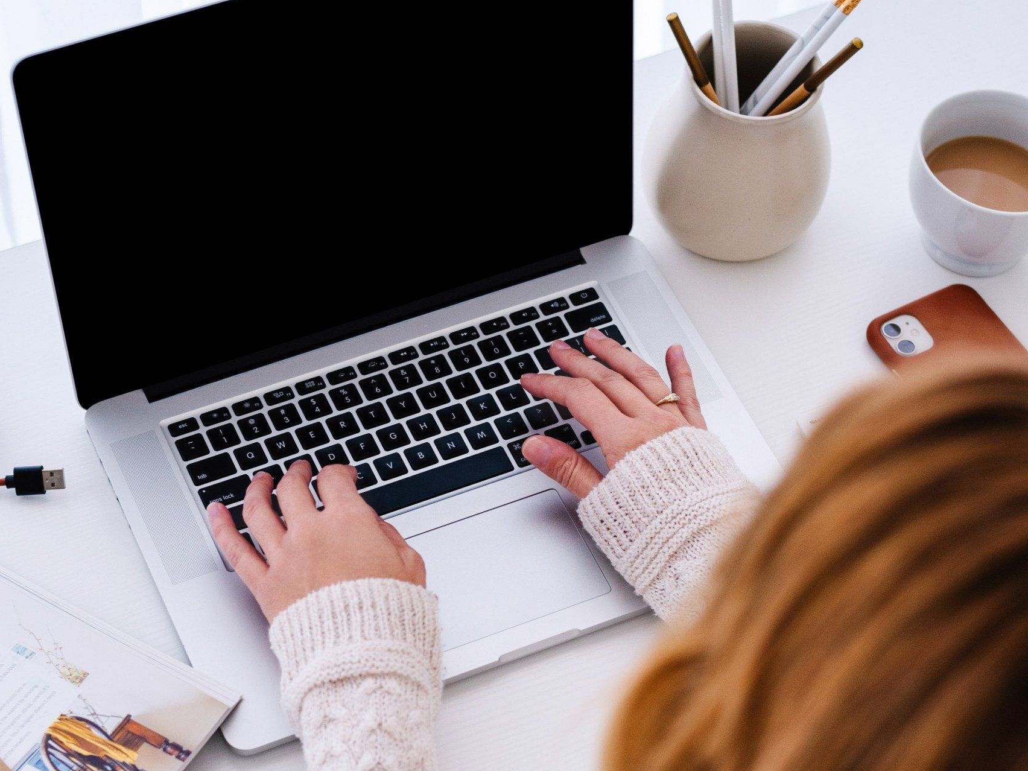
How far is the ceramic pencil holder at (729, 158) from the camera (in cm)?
89.1
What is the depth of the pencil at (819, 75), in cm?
85.1
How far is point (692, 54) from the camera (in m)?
0.88
